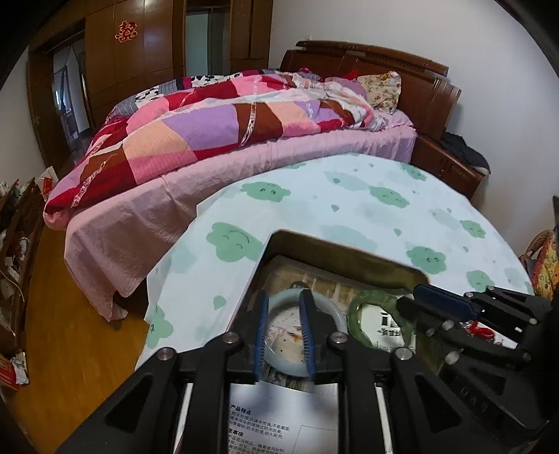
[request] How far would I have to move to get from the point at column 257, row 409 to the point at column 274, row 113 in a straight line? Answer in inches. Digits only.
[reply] 34.9
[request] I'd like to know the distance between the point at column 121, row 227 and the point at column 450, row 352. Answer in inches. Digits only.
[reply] 28.8
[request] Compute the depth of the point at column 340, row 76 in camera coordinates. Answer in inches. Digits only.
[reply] 57.6
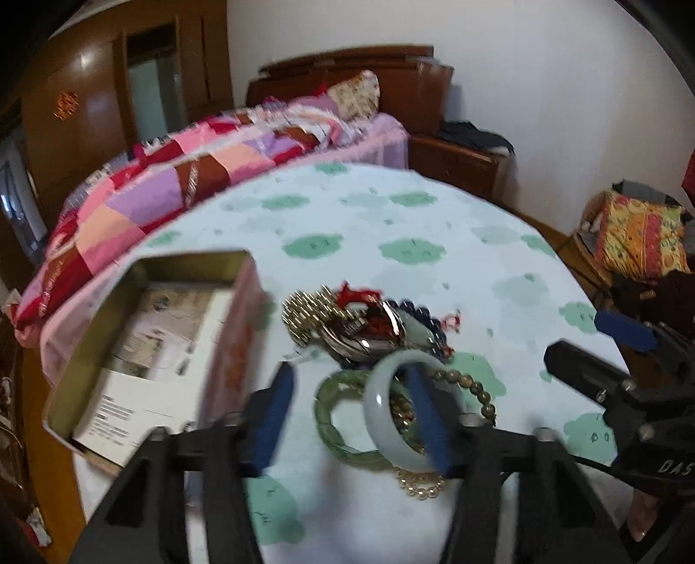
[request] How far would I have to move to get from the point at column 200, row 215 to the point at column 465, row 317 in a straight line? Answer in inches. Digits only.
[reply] 15.2
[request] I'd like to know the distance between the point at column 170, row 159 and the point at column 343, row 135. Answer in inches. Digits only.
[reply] 30.6
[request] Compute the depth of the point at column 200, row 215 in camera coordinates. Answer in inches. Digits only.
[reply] 13.9
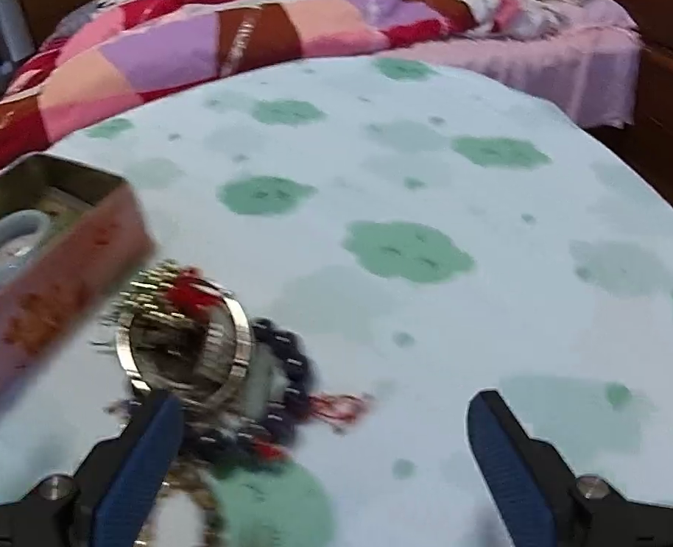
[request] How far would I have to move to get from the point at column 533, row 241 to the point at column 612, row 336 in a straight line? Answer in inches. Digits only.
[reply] 2.9
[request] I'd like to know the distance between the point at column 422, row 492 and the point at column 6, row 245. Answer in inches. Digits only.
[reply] 13.1
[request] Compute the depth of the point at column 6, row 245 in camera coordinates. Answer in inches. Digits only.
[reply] 11.1
